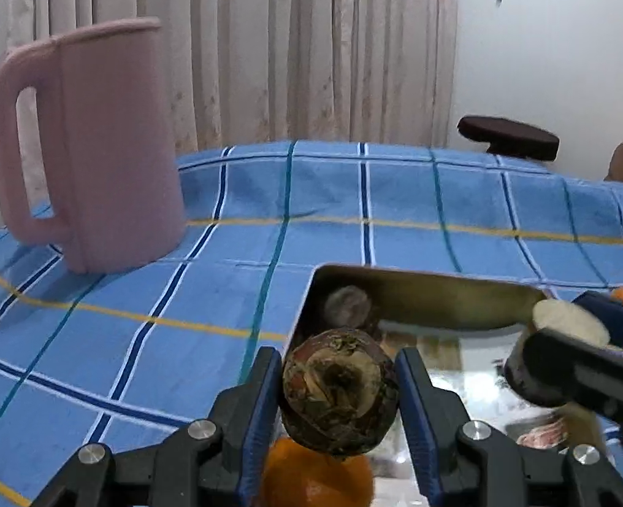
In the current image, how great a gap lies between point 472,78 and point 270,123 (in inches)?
69.82

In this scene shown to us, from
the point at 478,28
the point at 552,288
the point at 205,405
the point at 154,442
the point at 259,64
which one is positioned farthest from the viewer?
the point at 478,28

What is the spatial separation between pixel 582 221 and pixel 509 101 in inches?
92.71

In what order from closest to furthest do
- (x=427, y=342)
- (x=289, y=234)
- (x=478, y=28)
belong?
1. (x=427, y=342)
2. (x=289, y=234)
3. (x=478, y=28)

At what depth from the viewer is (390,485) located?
0.15m

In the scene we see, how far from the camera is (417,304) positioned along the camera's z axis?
0.766 ft

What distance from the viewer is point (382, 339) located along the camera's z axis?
23.4 centimetres

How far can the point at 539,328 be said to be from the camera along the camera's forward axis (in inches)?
4.13

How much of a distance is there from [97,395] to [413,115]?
7.210ft

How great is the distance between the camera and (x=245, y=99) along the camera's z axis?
116.5cm

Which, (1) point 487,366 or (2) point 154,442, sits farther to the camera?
(1) point 487,366

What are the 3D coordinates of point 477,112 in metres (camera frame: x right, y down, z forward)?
(1.161, -1.003, 2.346)

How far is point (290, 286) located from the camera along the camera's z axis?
287mm

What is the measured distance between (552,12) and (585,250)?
2.44m

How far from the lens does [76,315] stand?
25.0 centimetres

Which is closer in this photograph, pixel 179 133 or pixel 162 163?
pixel 162 163

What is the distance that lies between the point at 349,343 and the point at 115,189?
257 mm

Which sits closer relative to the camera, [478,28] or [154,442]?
[154,442]

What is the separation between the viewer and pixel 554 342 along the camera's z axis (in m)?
0.10

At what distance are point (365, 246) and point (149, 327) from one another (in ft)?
0.64

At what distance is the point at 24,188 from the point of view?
22.8 cm

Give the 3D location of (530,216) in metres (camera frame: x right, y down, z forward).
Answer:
(0.230, -0.040, 0.349)

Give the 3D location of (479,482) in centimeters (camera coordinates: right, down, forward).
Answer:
(3.3, 4.6, 6.1)
